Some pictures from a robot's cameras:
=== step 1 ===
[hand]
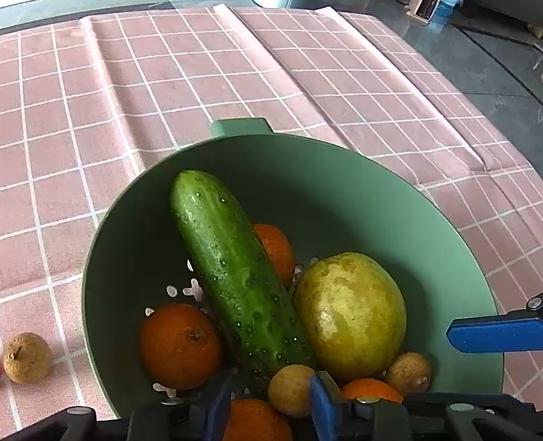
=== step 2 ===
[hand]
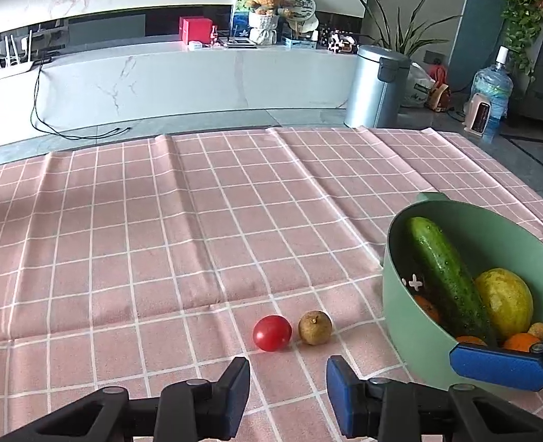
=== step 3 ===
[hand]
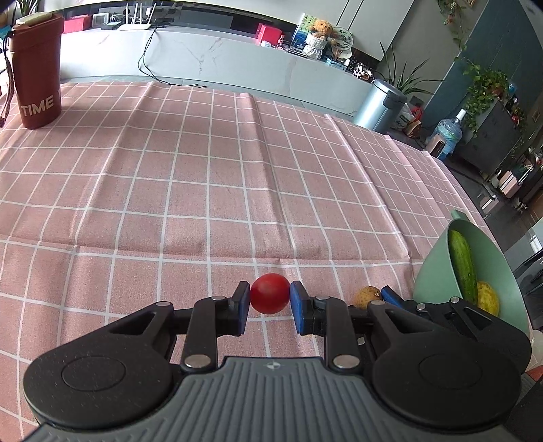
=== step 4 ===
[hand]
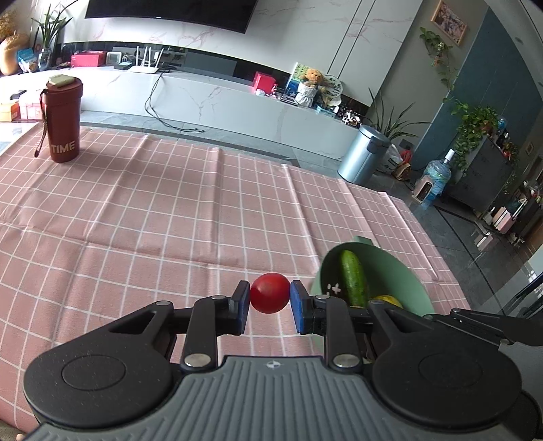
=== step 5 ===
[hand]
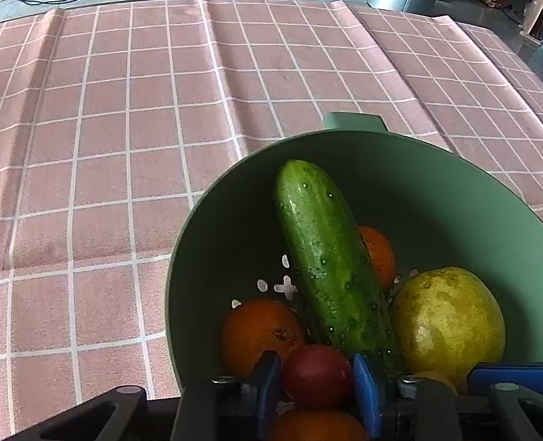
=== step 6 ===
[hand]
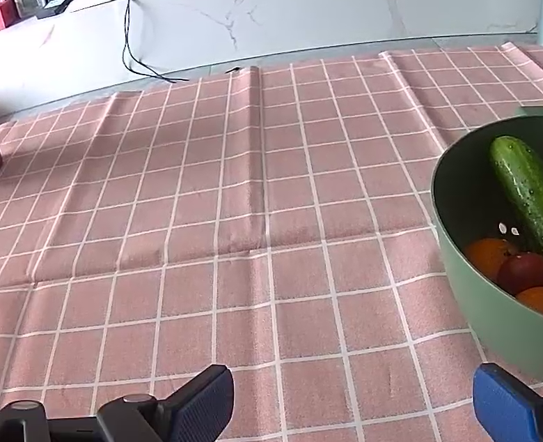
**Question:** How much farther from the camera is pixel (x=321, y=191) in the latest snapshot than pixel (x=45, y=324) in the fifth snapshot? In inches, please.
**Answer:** 8.0 inches

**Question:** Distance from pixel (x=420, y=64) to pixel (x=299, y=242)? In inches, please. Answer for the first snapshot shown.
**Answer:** 16.2 inches

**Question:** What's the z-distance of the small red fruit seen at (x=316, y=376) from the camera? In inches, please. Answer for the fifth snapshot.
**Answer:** 6.1 inches

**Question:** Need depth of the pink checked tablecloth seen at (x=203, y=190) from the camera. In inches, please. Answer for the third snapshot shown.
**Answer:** 9.4 inches

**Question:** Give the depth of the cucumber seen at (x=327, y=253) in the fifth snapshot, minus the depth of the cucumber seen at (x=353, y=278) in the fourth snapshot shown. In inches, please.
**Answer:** -5.0 inches

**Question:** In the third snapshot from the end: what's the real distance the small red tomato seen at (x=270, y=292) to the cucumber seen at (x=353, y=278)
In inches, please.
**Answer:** 7.4 inches

